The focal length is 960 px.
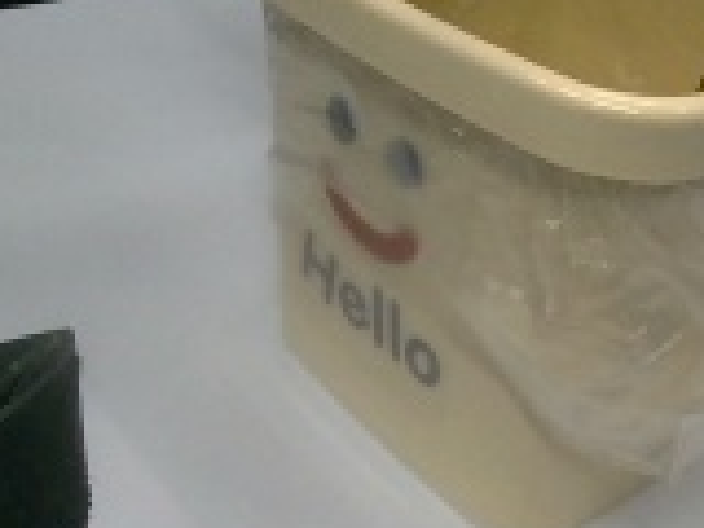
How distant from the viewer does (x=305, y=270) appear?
317mm

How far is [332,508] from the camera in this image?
0.959ft

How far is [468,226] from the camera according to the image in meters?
0.241

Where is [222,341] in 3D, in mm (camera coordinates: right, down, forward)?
(-48, 29, 356)

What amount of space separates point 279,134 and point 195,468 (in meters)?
0.108

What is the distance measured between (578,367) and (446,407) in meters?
0.053

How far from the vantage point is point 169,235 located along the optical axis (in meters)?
0.411

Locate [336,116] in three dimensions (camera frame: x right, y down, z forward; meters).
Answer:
(-0.004, -0.040, 0.270)

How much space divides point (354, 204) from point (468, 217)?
48 mm

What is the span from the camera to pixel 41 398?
83mm

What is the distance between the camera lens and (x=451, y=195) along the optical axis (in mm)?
242

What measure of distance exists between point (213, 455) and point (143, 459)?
0.022m

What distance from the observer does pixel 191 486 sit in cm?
29.6

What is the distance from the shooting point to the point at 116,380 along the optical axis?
1.097 ft

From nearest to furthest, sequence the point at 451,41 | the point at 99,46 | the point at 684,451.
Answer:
the point at 451,41 < the point at 684,451 < the point at 99,46

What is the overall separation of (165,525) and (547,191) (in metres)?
0.152

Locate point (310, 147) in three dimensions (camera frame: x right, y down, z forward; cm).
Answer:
(-1.2, -3.4, 28.8)

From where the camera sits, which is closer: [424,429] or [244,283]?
[424,429]

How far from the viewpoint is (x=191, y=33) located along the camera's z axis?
1.964 feet

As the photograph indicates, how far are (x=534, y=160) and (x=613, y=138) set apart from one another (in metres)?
0.021

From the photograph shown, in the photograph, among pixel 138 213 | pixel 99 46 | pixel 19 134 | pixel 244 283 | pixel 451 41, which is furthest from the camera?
pixel 99 46

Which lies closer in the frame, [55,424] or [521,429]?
[55,424]

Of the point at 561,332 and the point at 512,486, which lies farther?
the point at 512,486
